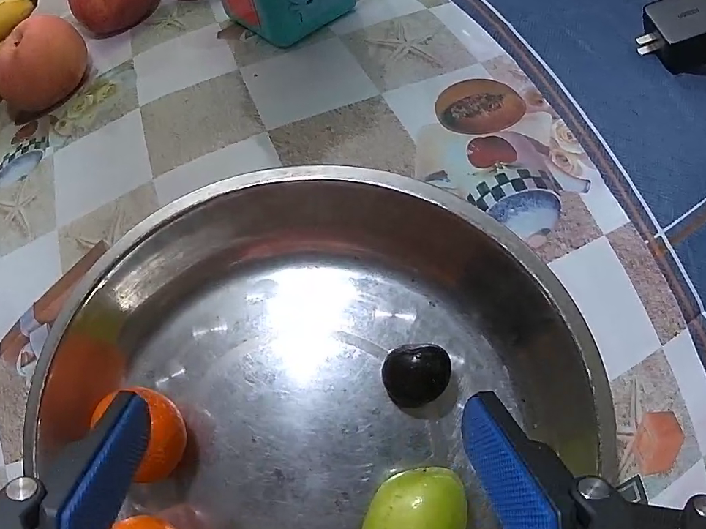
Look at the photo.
what is distance of the steel bowl to the camera
A rough figure will do.
Depth: 199 mm.
gripper aperture needed for the small dark fruit @ (x=416, y=372)? A rough figure will do.
About 26 mm, judging by the image.
How far from the camera would you say the small dark fruit @ (x=416, y=372) is? A rough figure will do.
158 mm from the camera.
Not the pixel distance, the real one: how far is the steel bowl @ (x=262, y=299) from the small dark fruit @ (x=416, y=372)? A rough figure will do.
My estimate is 76 mm.
